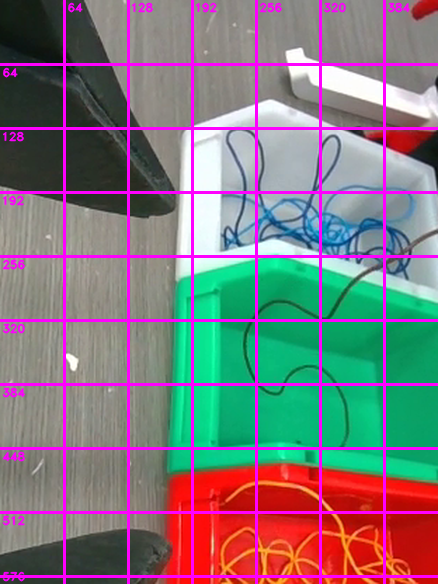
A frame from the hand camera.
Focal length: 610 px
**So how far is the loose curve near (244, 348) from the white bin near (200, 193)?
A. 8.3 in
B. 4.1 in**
B

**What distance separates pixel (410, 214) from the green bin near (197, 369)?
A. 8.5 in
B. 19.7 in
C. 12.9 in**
A

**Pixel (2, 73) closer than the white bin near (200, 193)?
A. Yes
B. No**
A

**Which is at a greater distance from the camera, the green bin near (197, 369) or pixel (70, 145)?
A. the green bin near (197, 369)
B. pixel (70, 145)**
A

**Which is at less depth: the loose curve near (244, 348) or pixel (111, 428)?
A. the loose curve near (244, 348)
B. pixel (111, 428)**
B

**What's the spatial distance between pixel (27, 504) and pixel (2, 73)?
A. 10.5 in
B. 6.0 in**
A

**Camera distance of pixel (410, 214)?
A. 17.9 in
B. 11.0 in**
A

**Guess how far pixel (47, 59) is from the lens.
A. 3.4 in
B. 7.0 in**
A

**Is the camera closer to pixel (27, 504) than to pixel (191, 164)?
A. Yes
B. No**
A

